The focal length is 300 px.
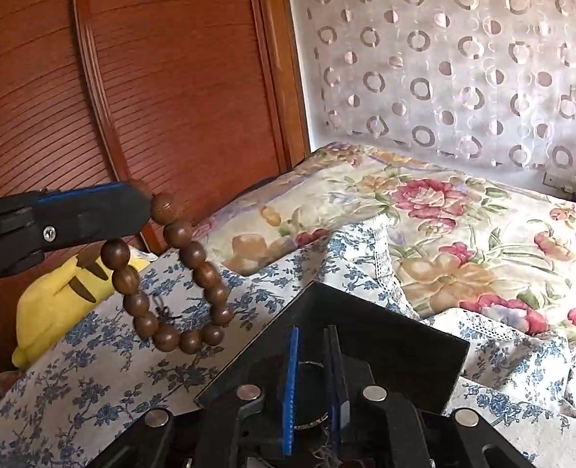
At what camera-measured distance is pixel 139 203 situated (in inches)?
4.03

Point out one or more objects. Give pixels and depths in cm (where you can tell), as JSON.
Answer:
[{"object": "wooden wardrobe", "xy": [144, 81], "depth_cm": 74.0}, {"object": "black jewelry box", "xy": [360, 347], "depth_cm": 21.0}, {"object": "dark metal ornament", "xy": [329, 458]}, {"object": "yellow plush toy", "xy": [56, 293], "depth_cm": 50.5}, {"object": "blue floral cloth", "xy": [85, 399], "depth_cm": 21.9}]

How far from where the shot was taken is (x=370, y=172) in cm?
115.5

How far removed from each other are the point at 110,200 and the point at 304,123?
7.458 ft

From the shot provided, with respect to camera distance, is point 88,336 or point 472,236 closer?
point 88,336

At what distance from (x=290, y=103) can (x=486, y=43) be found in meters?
1.39

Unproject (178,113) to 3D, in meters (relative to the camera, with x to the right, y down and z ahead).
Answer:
(-0.361, -0.399, 0.875)

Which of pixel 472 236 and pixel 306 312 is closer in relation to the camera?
pixel 306 312

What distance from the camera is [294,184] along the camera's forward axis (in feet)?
3.50

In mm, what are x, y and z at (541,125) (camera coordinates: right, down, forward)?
(1433, -684, 1159)

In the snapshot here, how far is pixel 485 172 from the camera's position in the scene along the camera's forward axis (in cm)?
156.4

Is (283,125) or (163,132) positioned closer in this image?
(163,132)

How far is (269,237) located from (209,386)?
0.68m

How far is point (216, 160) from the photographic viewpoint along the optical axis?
1.05 metres

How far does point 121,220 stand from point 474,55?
1.90m

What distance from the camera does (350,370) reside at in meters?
0.09

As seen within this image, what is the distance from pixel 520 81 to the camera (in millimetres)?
1125

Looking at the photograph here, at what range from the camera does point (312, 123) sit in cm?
221.9
